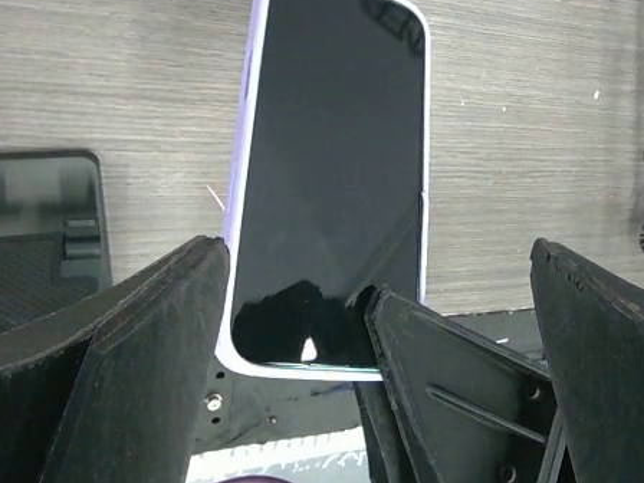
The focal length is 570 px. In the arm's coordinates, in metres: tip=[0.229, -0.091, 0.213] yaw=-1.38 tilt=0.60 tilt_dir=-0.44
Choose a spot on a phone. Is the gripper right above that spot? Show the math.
Phone: pixel (328, 191)
Spot straight below the gripper: (324, 176)
Offset right in the picture ≈ 0.001 m
Offset up in the picture ≈ -0.005 m
Picture right, in the arm's axes = (cos(yaw), sin(yaw)) = (cos(-1.38), sin(-1.38)) = (0.190, -0.982)
Picture up, in the arm's axes = (-sin(yaw), cos(yaw)) = (0.982, 0.190)
Move = offset right × picture right + offset up × picture up = 0.001 × (0.190, -0.982) + (-0.005) × (0.982, 0.190) = (-0.005, -0.002) m
Goal = tip + move = (0.229, -0.091) + (-0.005, -0.002) = (0.224, -0.093) m
Length of the move = √((-0.005)² + (-0.002)²) = 0.005 m
Lined up (within 0.02 m)? 0.005 < 0.02, so yes
